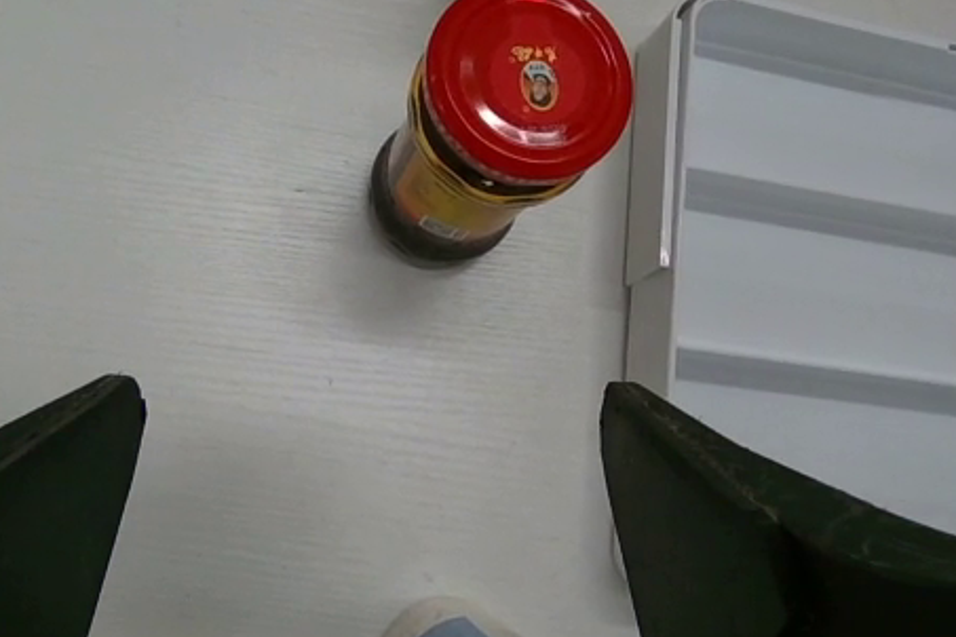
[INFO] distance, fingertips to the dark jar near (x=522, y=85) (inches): 5.3
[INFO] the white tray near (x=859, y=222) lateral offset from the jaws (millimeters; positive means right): 235
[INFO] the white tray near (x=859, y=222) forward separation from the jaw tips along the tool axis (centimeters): 21.1
